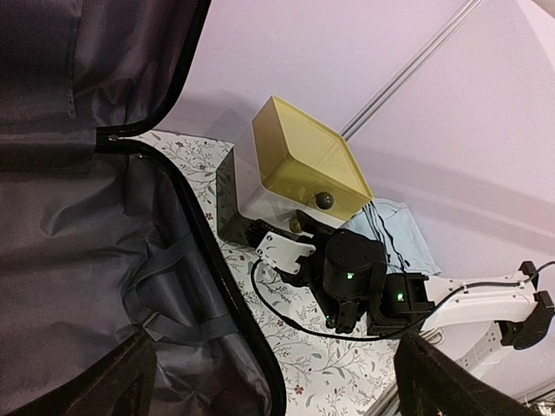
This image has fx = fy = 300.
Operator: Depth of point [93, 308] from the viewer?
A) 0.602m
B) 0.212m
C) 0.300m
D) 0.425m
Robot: C
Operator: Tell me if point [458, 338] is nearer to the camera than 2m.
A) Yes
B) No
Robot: A
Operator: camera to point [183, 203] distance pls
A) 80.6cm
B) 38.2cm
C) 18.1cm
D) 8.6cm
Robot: B
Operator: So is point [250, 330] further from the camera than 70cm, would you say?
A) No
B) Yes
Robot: A
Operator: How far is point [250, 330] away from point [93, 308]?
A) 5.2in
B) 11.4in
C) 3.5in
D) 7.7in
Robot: D
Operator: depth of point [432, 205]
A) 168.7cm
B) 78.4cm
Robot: B
